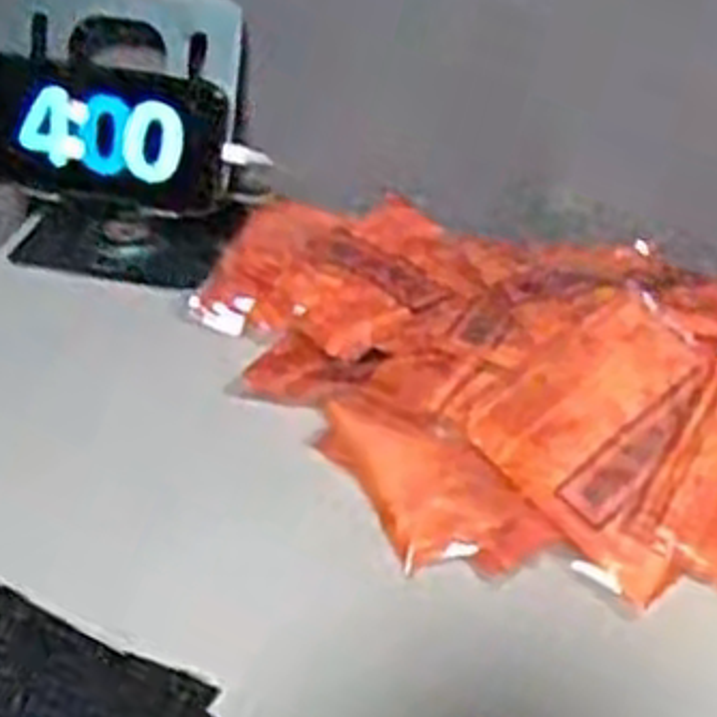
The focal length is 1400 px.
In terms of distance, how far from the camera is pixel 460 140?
885mm

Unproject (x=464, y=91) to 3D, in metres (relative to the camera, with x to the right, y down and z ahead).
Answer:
(0.065, -0.165, 0.876)

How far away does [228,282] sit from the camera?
2.673ft

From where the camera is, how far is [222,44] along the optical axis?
818mm

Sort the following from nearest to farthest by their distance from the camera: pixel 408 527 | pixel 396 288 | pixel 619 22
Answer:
pixel 408 527, pixel 396 288, pixel 619 22

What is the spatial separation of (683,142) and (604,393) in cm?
25.6

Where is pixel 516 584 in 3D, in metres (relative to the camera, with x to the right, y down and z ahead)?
(0.071, 0.103, 0.639)

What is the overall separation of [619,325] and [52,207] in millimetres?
355

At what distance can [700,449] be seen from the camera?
2.204 feet

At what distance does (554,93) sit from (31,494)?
41.7 centimetres

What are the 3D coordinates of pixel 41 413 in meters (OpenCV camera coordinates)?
(-0.204, 0.035, 0.889)

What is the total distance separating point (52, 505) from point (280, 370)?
0.786ft

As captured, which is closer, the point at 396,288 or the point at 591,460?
the point at 591,460

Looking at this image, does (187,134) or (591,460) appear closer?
(591,460)

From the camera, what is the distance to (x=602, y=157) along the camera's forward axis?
0.885 m

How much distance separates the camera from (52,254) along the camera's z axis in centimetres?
85.3

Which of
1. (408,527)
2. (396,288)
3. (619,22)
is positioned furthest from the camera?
(619,22)

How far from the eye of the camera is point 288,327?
767 millimetres

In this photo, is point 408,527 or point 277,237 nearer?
point 408,527

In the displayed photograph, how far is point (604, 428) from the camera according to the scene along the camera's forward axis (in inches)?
26.48

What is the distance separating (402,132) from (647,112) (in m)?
0.150

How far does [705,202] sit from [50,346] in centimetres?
41.8

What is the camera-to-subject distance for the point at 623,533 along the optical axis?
647mm
